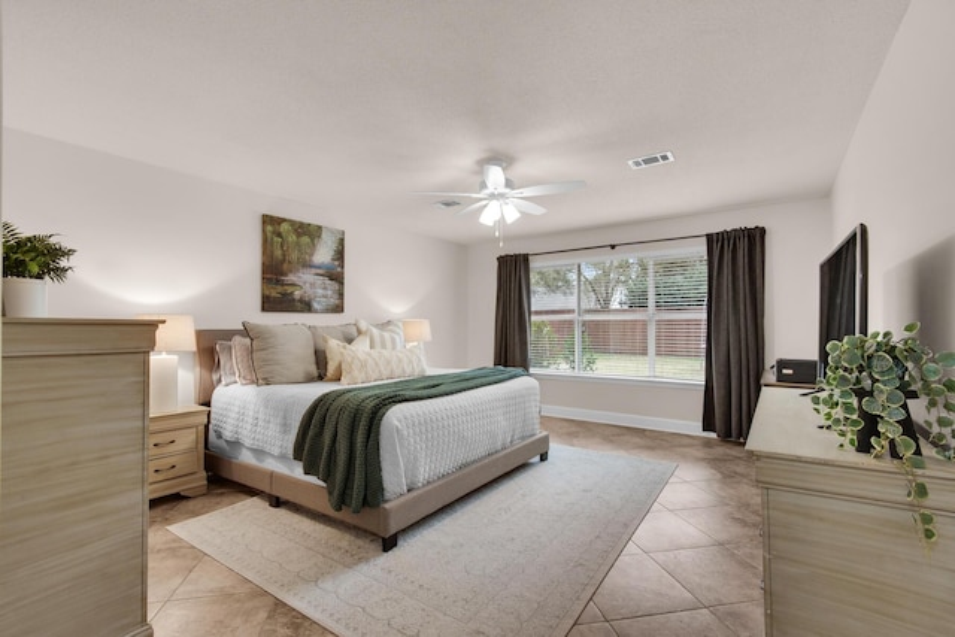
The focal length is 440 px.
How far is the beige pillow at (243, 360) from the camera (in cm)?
336.7
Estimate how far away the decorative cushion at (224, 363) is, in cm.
351.0
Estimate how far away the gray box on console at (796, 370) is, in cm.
292.2
